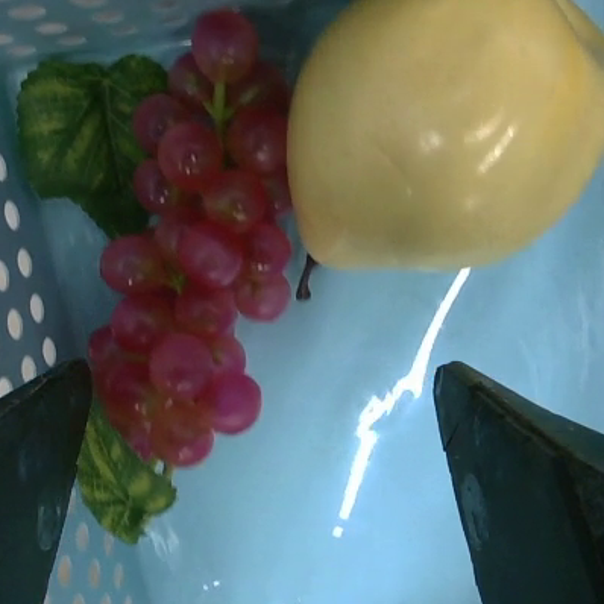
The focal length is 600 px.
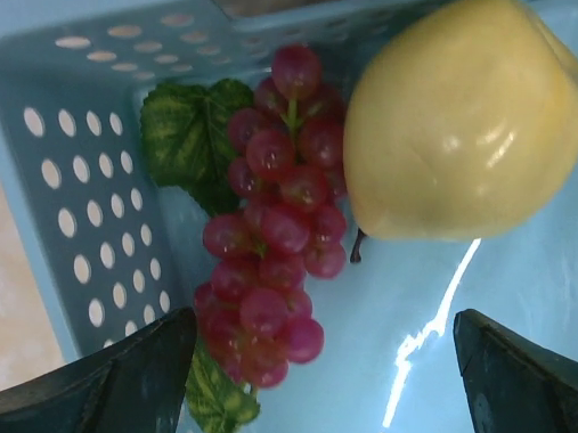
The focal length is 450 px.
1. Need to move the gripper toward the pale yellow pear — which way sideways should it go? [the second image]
right
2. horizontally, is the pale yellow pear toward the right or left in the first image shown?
right
